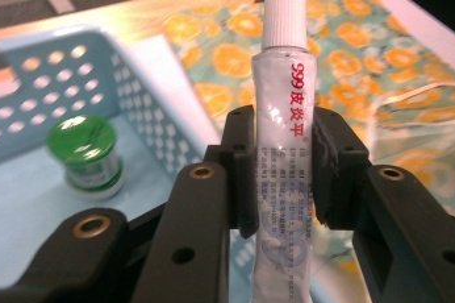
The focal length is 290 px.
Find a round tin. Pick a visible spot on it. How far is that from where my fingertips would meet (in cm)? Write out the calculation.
Where the fingertips would meet: at (274, 145), depth ≈ 10.8 cm
Round tin: at (82, 136), depth ≈ 18.3 cm
Ahead = object depth - fingertip depth = 18.3 - 10.8 = 7.5 cm
Right of the fingertips ≈ -12.1 cm
Down from the fingertips ≈ -0.9 cm
Total distance = √(ahead² + right² + down²) = √(7.5² + (-12.1)² + (-0.9)²) = 14.3 cm
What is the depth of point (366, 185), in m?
0.080
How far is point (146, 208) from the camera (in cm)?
22.2
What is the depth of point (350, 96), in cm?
34.5
